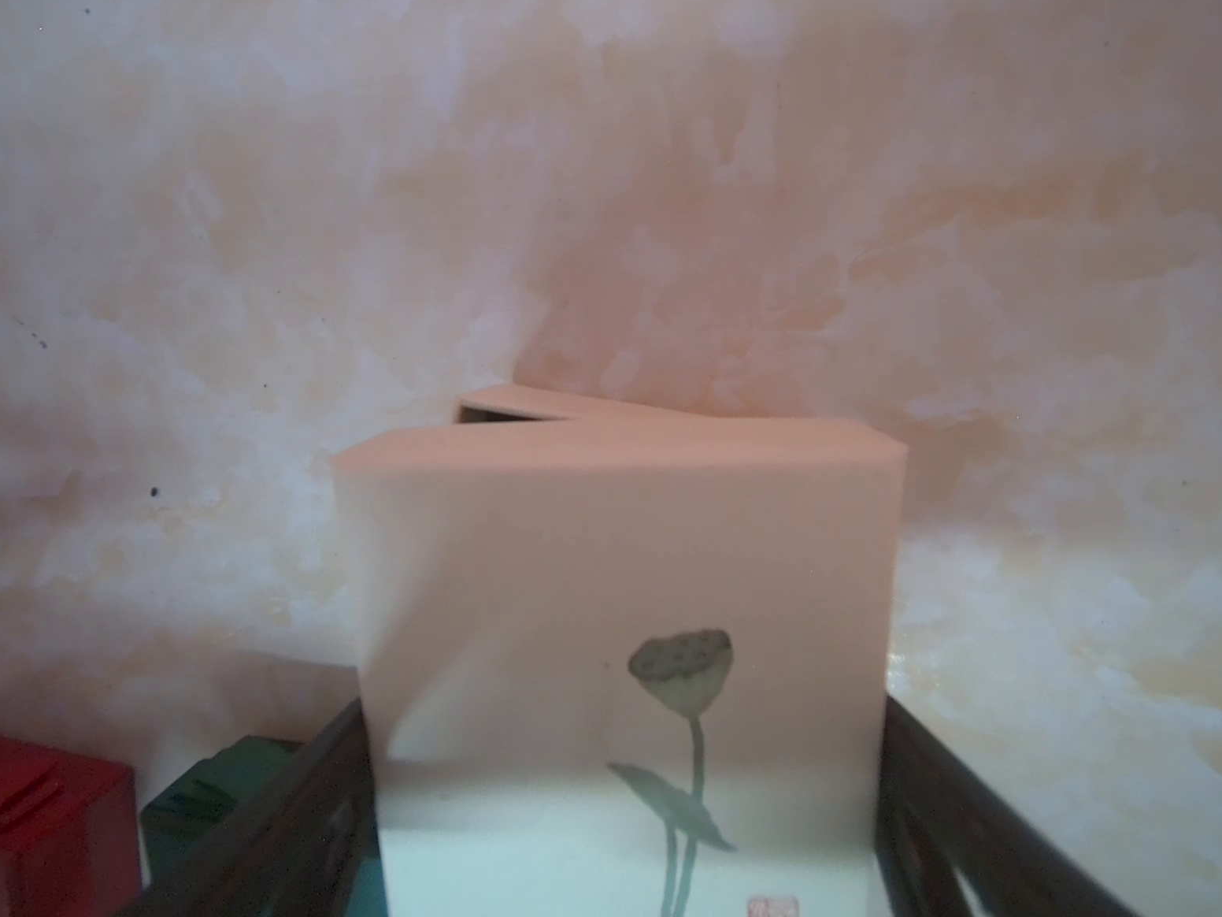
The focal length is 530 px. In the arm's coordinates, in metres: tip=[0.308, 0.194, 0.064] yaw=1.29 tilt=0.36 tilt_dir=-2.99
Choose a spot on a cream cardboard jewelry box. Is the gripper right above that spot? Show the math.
Cream cardboard jewelry box: pixel (631, 757)
Where the gripper would land: (619, 730)
Gap right in the image ≈ 0.004 m
Gap up in the image ≈ 0.007 m (as if seen from straight overhead; perspective puts the point's pixel below the landing spot)
Image right, in the arm's axes = (cos(yaw), sin(yaw)) = (cos(1.29), sin(1.29)) = (0.277, 0.961)
Image up, in the arm's axes = (-sin(yaw), cos(yaw)) = (-0.961, 0.277)
Move = gap right × image right + gap up × image up = 0.004 × (0.277, 0.961) + 0.007 × (-0.961, 0.277) = (-0.006, 0.006) m
New position = tip + move = (0.308, 0.194) + (-0.006, 0.006) = (0.302, 0.200) m
Length of the move = √((-0.006)² + 0.006²) = 0.008 m
Lined up (within 0.02 m)? 0.008 < 0.02, so yes
